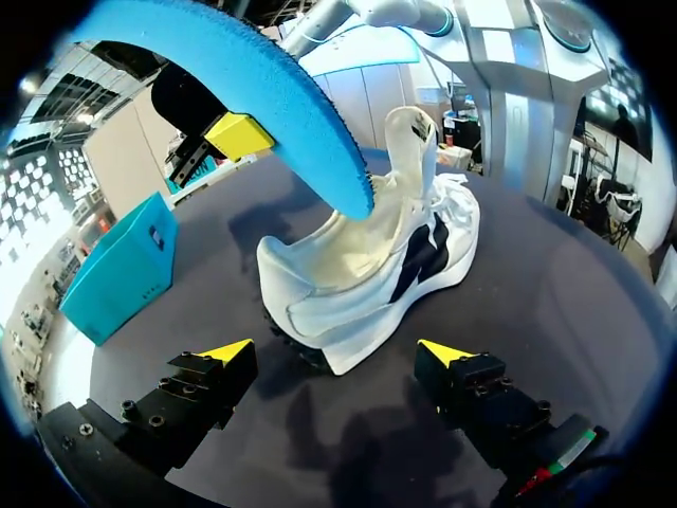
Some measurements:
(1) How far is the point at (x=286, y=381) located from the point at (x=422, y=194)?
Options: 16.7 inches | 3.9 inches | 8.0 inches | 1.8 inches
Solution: 8.0 inches
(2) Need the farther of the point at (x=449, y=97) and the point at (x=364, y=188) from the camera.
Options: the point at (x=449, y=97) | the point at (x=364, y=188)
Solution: the point at (x=449, y=97)
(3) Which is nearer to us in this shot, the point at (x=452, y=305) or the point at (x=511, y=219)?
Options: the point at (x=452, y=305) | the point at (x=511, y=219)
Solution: the point at (x=452, y=305)
